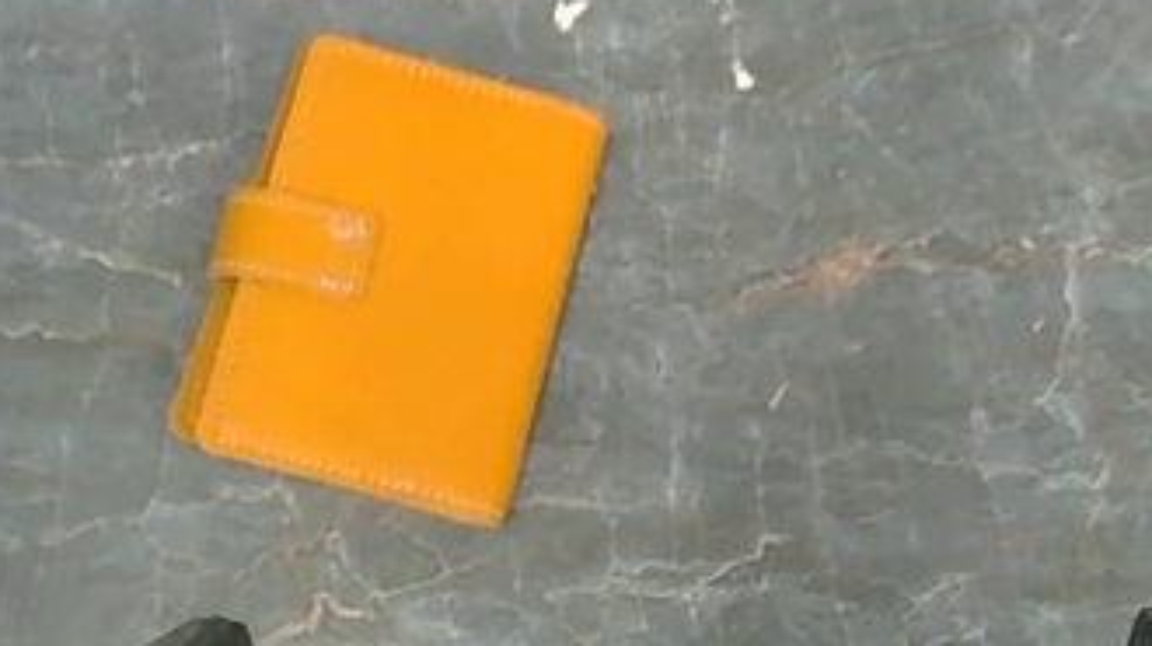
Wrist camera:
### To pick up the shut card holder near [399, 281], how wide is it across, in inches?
3.2 inches

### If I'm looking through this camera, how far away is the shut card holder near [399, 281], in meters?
0.349 meters

